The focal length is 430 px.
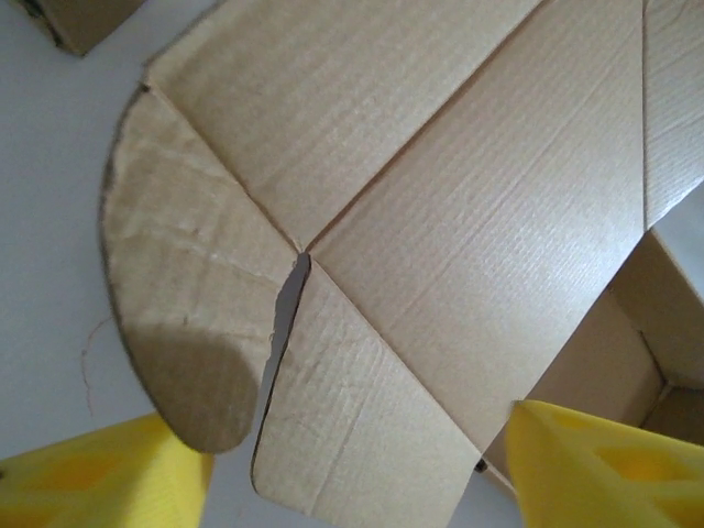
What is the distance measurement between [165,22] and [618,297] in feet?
0.998

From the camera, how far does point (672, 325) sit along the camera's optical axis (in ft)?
0.906

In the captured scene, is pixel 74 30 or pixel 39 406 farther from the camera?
pixel 39 406

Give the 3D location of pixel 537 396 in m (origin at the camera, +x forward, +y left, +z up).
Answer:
(0.271, -0.116, -0.084)

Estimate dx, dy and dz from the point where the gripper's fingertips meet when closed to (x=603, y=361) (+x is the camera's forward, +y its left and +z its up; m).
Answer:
(0.196, -0.168, -0.031)

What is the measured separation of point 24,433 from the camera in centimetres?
17.1

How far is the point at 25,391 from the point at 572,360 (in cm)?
29.4

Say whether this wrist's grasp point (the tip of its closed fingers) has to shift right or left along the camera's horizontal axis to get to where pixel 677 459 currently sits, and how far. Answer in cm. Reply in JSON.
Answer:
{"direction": "right", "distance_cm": 4.9}

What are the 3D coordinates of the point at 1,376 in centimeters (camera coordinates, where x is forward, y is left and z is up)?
(16.6, 13.6, -4.4)

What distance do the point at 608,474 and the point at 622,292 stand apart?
0.858 feet

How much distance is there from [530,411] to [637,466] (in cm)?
1.8

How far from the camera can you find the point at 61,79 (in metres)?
0.165

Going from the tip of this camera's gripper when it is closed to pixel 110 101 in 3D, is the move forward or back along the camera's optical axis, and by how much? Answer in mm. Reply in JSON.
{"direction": "forward", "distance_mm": 78}

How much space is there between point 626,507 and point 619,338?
281mm

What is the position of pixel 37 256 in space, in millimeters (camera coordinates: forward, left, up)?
(167, 123, 3)

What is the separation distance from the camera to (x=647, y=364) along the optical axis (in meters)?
0.302

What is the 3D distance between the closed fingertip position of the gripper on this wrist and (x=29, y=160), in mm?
161

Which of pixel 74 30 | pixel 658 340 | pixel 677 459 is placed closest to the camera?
pixel 677 459

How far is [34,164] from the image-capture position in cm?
16.4

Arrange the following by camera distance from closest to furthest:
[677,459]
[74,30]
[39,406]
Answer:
[677,459] → [74,30] → [39,406]

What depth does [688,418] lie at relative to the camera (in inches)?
11.46

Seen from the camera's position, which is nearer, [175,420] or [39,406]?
[175,420]

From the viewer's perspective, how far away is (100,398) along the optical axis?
0.180 meters

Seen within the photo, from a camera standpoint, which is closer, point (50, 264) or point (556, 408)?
point (556, 408)

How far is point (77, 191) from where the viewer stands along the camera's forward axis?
0.559ft

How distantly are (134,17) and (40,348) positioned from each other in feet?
0.452

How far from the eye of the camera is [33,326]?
169 millimetres
